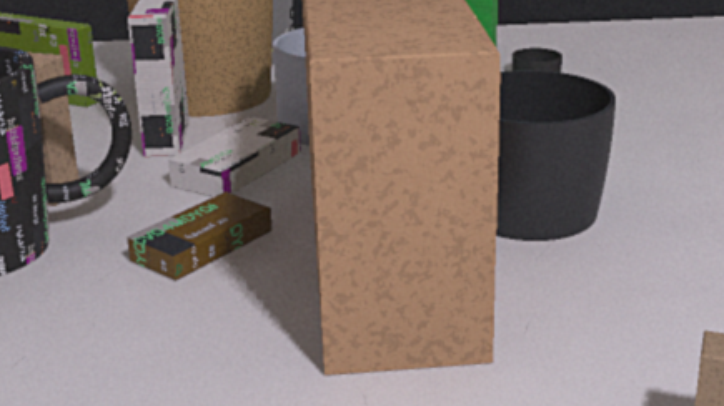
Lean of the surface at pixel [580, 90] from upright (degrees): 1
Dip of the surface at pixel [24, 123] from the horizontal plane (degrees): 88
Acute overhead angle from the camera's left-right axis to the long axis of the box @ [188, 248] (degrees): 51
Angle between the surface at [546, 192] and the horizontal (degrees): 84
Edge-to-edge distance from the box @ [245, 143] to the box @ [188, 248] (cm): 1.9
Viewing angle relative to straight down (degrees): 65
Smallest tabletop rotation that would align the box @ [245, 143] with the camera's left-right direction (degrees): 59
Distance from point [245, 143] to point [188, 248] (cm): 11.7
